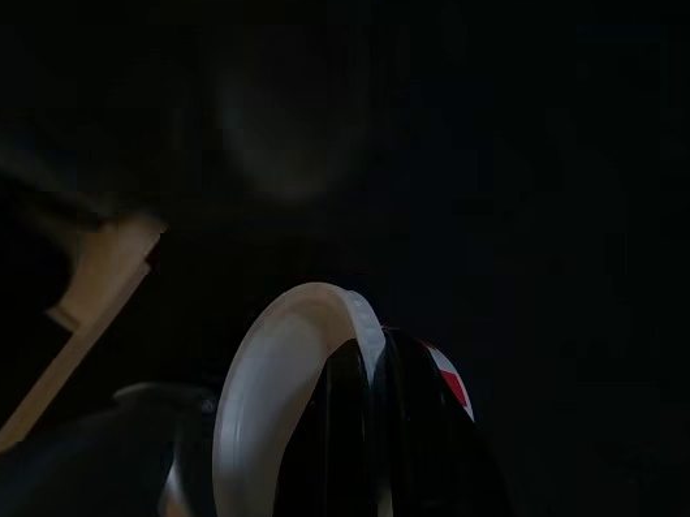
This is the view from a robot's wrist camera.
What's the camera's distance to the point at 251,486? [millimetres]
138
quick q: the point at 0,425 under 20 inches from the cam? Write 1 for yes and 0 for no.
0
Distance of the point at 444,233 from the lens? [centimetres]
64
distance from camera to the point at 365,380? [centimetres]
9
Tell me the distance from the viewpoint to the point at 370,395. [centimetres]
9
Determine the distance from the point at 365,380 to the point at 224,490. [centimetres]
7
